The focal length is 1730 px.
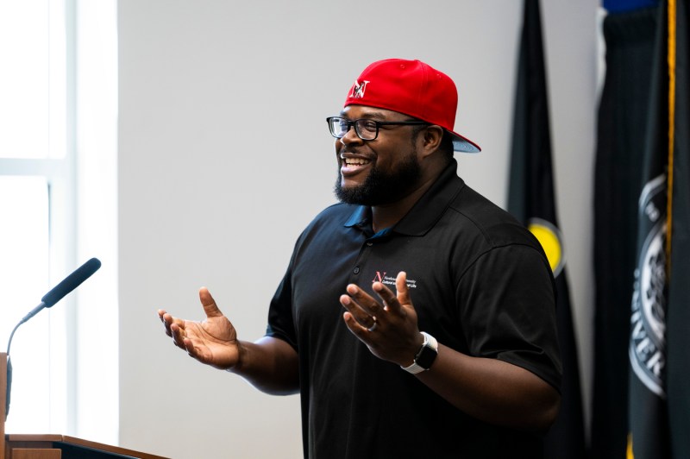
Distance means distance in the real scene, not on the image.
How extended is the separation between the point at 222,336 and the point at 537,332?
861 mm

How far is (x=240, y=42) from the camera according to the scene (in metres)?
5.97

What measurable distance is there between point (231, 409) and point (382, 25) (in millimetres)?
1532

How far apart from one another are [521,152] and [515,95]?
239 mm

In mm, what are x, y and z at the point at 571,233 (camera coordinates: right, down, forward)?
(902, 15, 6906)

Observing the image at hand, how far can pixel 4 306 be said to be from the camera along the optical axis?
6.30 m

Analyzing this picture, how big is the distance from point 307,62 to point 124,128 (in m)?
0.77

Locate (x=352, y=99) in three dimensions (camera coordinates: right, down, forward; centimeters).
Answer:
(2, -30, 405)

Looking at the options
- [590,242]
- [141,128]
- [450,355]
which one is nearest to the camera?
[450,355]

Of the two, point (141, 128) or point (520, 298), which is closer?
point (520, 298)

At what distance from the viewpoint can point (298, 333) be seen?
13.4ft

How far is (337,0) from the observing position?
623 centimetres

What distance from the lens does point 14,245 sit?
251 inches

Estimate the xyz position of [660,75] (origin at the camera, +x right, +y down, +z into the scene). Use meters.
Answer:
(1.08, -0.53, 5.96)

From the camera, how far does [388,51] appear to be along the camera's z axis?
6352 mm

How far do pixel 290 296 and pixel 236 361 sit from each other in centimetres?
48

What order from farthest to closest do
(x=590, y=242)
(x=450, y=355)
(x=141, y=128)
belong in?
1. (x=590, y=242)
2. (x=141, y=128)
3. (x=450, y=355)

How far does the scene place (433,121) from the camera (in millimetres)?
3988

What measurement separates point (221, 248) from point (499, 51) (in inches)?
58.3

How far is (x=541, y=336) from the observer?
3424 millimetres

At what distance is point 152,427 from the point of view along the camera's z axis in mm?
5680

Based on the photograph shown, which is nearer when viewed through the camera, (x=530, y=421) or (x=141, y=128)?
(x=530, y=421)

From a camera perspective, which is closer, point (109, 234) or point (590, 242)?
point (109, 234)
